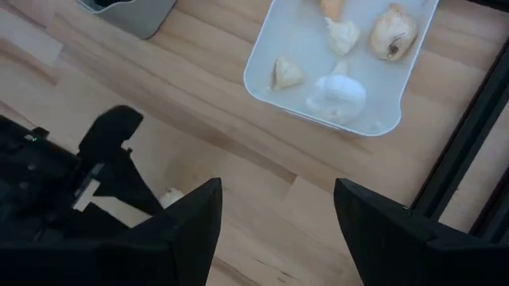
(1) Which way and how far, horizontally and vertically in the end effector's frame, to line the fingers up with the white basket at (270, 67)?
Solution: Shift 0.003m right and 0.036m up.
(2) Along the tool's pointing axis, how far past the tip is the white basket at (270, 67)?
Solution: The white basket at (270, 67): 0.185m.
